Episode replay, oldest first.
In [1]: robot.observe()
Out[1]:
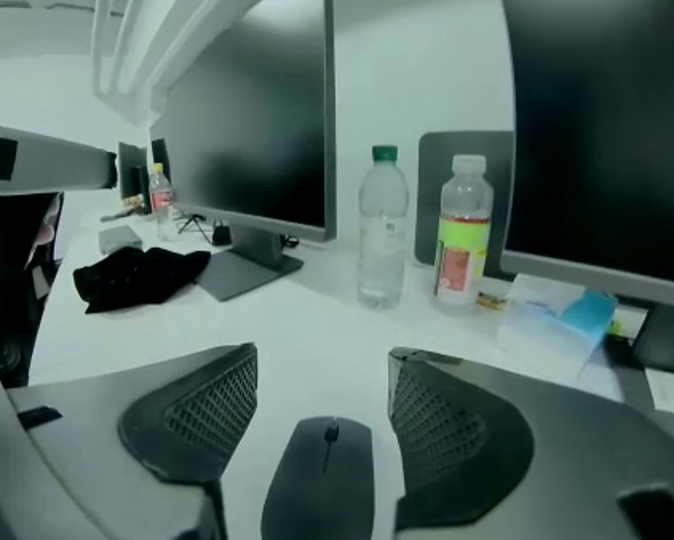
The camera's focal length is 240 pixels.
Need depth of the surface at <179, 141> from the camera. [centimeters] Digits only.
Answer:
43.6
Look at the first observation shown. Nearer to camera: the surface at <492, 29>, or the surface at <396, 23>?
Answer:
surface at <492, 29>
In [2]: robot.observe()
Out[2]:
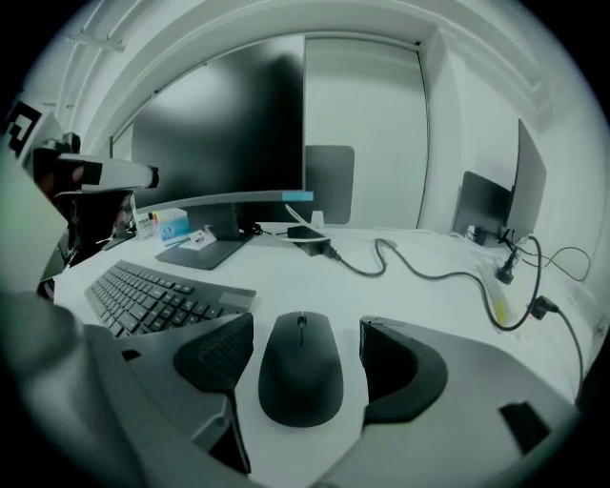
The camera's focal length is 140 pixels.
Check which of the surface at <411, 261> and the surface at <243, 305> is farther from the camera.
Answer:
surface at <411, 261>
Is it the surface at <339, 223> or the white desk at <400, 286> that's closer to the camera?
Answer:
white desk at <400, 286>
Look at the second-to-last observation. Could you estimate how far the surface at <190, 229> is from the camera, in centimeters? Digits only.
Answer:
76.2
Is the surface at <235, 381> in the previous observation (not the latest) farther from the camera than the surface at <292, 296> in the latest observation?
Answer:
nope
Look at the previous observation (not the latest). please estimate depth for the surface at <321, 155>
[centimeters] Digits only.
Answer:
21.6
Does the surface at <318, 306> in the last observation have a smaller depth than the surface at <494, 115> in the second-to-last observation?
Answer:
yep
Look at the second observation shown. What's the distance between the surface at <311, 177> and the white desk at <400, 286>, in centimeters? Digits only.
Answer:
36.3
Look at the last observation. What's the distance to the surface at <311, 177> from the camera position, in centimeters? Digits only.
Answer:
40.6
